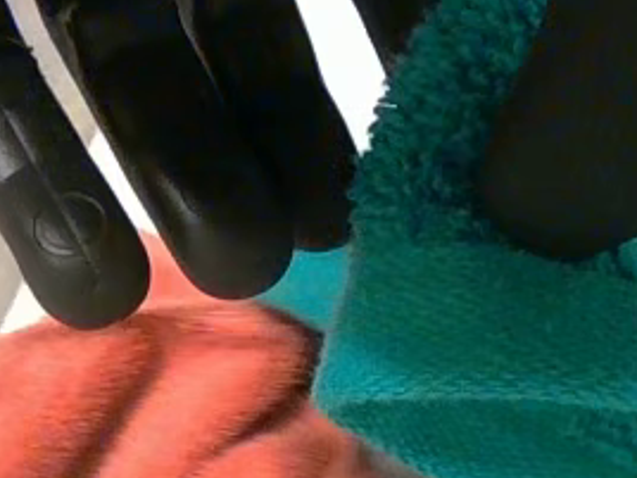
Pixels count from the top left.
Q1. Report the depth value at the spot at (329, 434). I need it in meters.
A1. 0.241 meters from the camera.

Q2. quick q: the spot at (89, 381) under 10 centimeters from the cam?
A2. Nope

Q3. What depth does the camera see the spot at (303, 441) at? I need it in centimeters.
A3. The spot at (303, 441) sits about 23.7 centimeters away.

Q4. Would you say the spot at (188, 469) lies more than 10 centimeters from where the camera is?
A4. Yep

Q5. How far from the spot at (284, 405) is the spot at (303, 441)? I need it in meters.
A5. Estimated: 0.018 meters.

